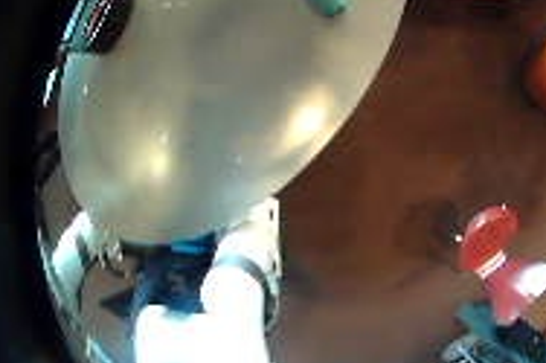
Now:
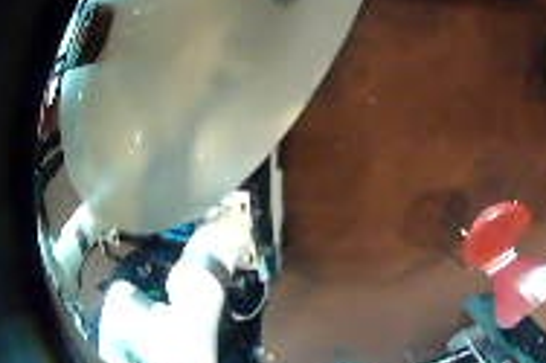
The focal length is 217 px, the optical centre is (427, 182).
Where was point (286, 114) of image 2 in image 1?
[329, 126]
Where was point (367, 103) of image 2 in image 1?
[362, 119]
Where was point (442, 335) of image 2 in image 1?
[438, 346]
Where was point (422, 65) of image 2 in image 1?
[412, 83]
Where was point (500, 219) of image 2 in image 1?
[491, 222]
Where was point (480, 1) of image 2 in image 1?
[464, 23]
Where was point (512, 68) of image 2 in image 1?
[493, 84]
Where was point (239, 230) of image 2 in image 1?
[267, 237]
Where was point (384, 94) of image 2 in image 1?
[378, 110]
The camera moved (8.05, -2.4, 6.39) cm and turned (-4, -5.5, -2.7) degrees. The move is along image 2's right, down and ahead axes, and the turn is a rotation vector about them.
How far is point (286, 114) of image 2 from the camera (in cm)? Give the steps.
In image 1: (329, 126)
Lens distortion: too large to triangulate
Depth ≈ 26.5 cm
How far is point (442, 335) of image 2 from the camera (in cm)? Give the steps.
In image 1: (438, 346)
Lens distortion: too large to triangulate
Depth ≈ 226.9 cm
